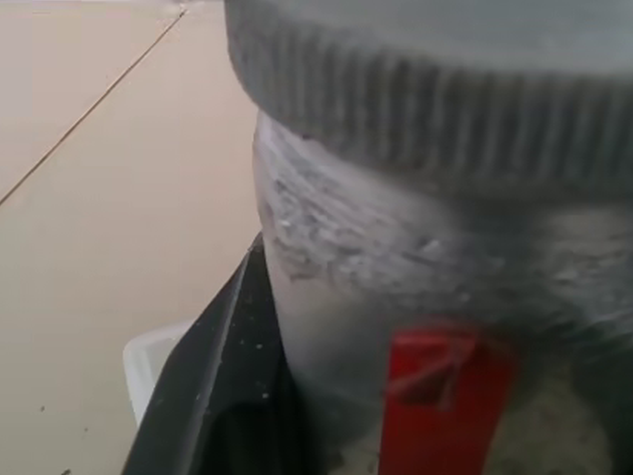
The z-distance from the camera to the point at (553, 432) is 5.8 centimeters.
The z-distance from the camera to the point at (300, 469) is 6.9 centimeters.
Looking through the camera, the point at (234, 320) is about 6.9 centimeters away.
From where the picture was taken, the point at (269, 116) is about 5.8 centimeters away.
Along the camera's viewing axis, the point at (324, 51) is 5.2 centimeters out.
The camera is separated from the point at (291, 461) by 6.7 centimeters.
